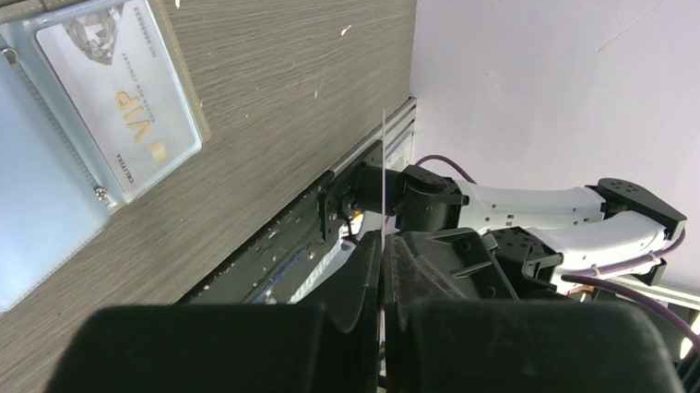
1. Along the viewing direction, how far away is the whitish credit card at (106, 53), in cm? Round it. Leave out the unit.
18
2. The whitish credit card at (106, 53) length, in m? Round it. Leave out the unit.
0.09
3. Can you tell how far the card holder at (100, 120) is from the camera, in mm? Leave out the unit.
188
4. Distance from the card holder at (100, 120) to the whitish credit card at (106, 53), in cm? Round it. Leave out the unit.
3
